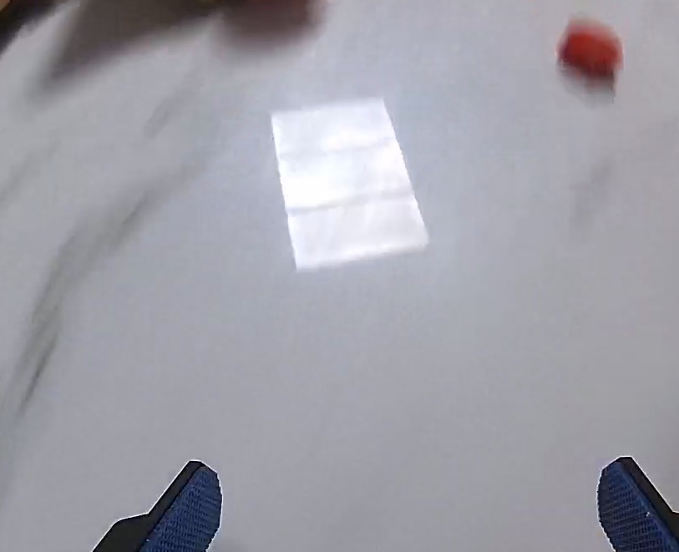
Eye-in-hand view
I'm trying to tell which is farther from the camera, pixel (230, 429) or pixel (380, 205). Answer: pixel (380, 205)
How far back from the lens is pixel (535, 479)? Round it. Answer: 13 cm
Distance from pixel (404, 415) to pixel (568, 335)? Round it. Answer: 6 cm
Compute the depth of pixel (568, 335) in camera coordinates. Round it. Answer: 15 cm
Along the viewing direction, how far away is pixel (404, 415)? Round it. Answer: 14 cm
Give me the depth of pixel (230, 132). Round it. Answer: 18 cm
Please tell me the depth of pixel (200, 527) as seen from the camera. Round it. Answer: 10 cm
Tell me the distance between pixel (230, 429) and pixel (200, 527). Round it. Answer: 4 cm
